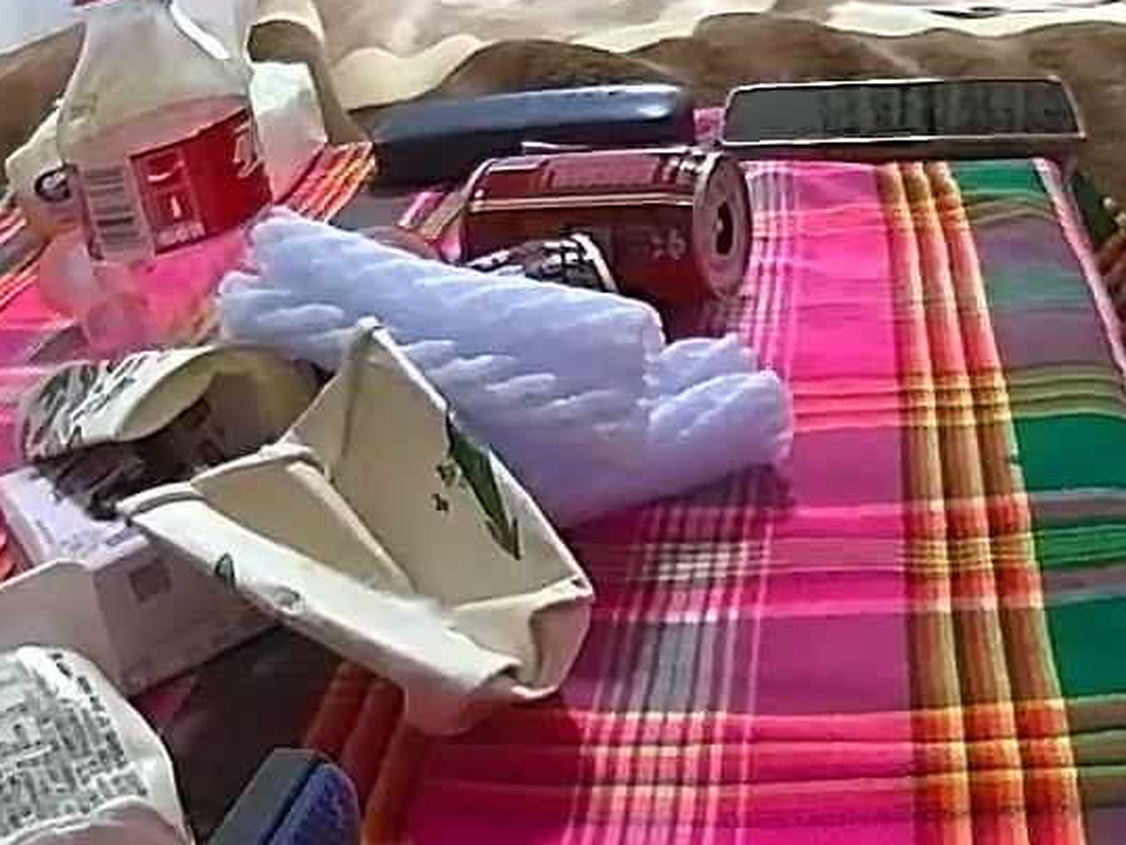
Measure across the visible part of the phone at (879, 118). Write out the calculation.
True size ≈ 15.6 cm
Edge pixels: (724, 121), (1080, 116)
Apparent size = √((1080 − 724)² + (121 − 116)²) = 356 px
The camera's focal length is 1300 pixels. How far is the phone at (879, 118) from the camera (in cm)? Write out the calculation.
Depth = focal length × true size / apparent size = 1300 × 15.6 / 356 = 57.0 cm
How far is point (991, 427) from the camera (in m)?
0.340
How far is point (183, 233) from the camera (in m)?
0.330
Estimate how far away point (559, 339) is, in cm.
27.3
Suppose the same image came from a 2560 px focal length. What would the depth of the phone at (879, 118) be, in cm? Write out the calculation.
Depth = focal length × true size / apparent size = 2560 × 15.6 / 356 = 112.2 cm
